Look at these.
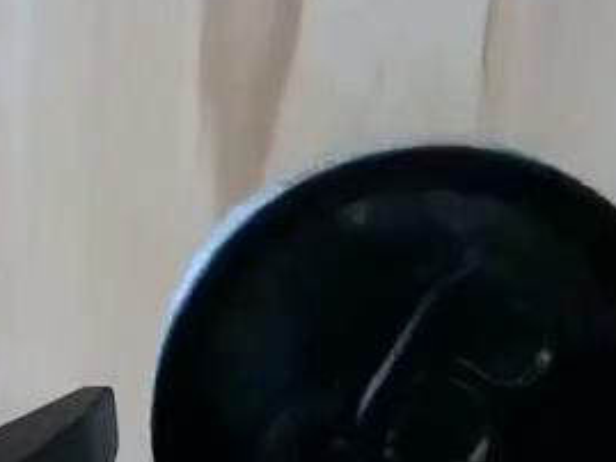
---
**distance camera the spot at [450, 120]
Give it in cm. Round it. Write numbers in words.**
twenty-three centimetres

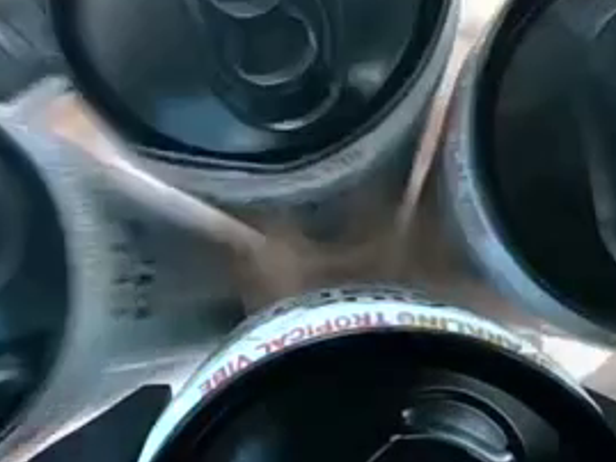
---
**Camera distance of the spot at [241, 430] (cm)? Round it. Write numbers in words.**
six centimetres

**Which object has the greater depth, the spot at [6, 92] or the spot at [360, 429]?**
the spot at [6, 92]

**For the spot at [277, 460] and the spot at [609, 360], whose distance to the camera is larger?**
the spot at [609, 360]

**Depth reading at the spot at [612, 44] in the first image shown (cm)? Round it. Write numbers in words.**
twenty-three centimetres

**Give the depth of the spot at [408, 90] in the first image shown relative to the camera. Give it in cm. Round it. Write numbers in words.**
twenty-three centimetres

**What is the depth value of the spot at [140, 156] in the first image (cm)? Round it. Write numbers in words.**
twenty-three centimetres

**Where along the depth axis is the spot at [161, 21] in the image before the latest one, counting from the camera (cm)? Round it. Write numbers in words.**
twenty-two centimetres

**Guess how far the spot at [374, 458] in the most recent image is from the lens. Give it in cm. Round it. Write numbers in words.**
six centimetres

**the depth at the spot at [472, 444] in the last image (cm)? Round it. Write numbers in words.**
six centimetres

